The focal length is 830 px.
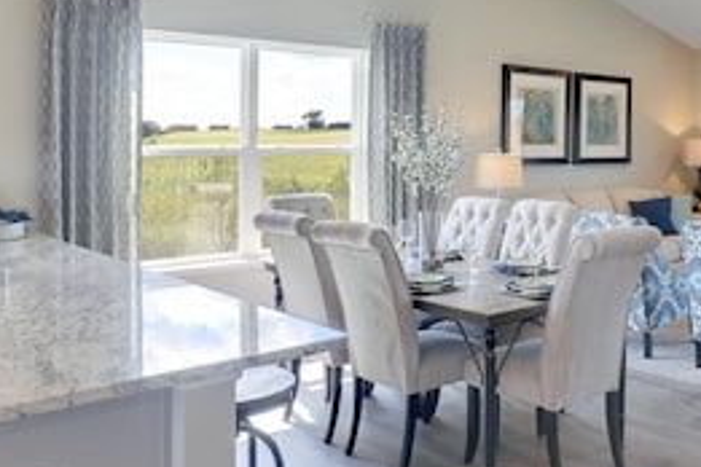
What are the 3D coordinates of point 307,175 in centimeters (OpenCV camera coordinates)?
(-27, -42, 588)

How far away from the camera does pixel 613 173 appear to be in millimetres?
7773

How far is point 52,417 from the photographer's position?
1.89 meters

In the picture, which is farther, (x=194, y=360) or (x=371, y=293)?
(x=371, y=293)

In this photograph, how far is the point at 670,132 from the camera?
8300mm

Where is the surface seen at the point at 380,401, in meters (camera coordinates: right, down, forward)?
(0.19, 0.89, 4.67)

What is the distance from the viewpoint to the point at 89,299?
2.75 m

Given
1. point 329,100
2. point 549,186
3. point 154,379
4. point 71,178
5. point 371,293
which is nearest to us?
point 154,379

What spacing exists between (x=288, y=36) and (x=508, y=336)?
9.25ft

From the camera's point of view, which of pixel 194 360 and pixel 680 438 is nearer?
pixel 194 360

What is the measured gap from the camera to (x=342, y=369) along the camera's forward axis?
4248 mm

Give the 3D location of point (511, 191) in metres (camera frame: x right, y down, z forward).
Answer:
(1.38, -0.36, 6.90)

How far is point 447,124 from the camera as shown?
6330mm

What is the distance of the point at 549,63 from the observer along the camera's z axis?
703 cm

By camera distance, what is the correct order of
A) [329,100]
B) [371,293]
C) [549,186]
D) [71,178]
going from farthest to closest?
1. [549,186]
2. [329,100]
3. [71,178]
4. [371,293]

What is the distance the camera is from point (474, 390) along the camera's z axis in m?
3.72

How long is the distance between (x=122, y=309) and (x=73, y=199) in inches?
96.0

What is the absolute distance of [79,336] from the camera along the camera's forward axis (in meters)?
2.25

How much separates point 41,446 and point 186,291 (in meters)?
0.97

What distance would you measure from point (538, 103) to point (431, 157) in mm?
2855

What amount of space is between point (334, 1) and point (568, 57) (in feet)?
8.33

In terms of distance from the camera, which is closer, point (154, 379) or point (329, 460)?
point (154, 379)

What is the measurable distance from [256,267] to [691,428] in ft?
9.58
